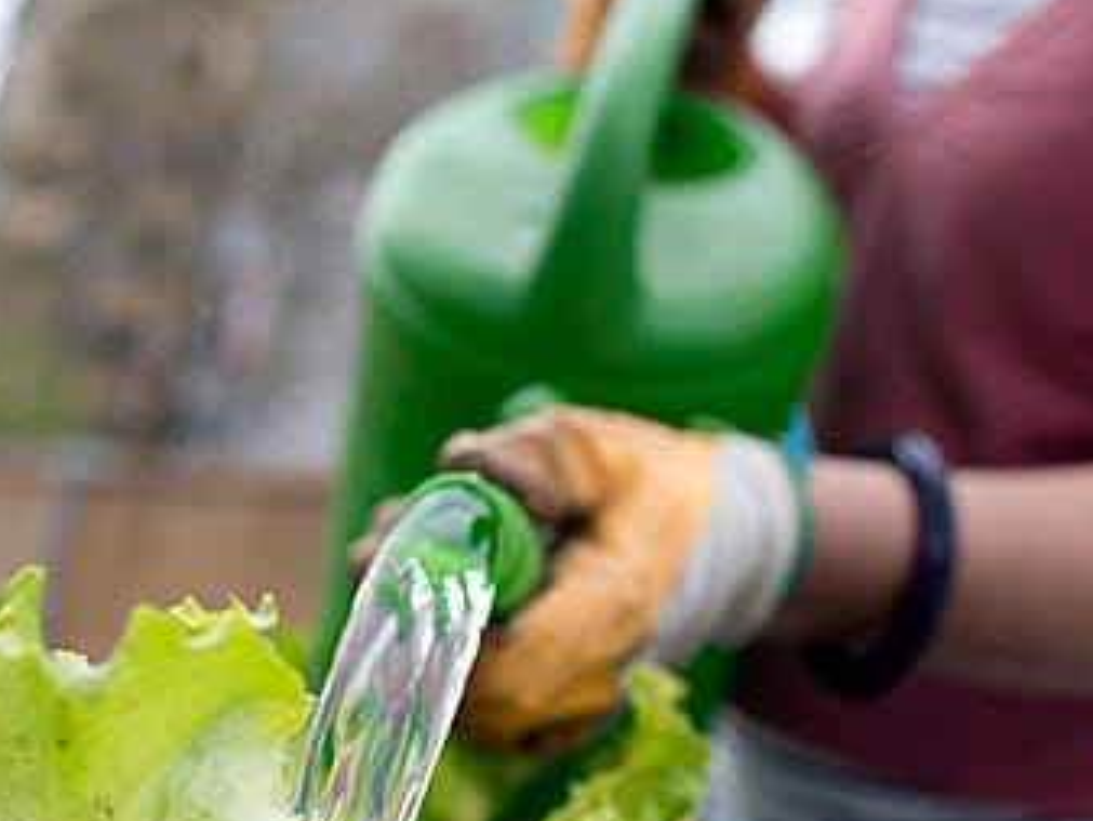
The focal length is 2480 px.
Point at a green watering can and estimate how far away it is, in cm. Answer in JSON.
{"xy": [578, 257], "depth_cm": 87.6}
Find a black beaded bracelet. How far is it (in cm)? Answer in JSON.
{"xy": [919, 582], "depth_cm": 84.9}
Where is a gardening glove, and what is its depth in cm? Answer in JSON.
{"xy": [627, 559], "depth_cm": 79.3}
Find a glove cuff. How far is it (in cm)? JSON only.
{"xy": [737, 553], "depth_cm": 82.2}
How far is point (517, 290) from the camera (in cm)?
90.7
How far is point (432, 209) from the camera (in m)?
0.954
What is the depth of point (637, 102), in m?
0.878
